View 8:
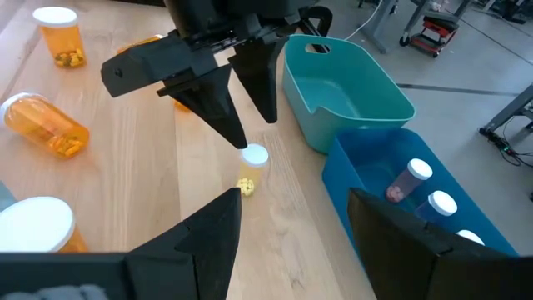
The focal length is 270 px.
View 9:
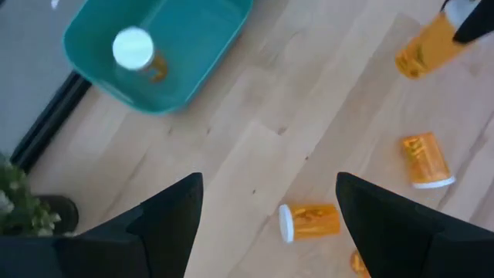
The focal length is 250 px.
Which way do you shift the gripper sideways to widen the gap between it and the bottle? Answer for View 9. left
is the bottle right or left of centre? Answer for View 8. left
